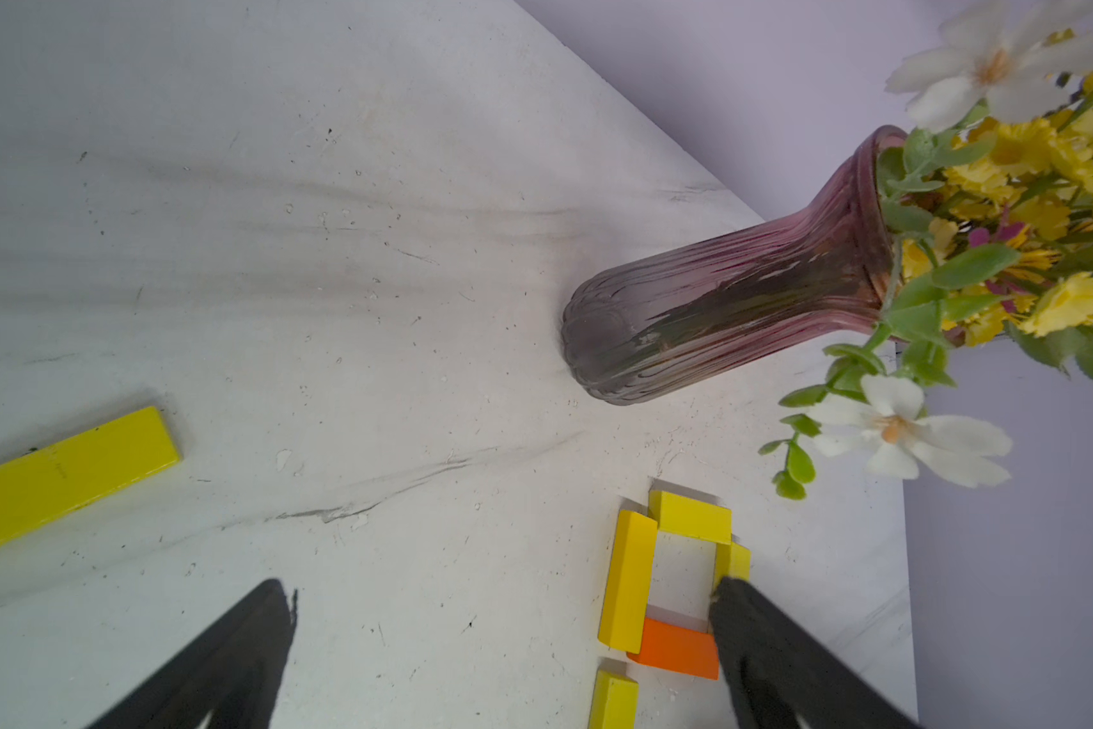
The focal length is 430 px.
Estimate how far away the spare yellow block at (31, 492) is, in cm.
18.5
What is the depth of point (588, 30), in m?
0.43
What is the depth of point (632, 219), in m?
0.44
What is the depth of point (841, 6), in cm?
36.9
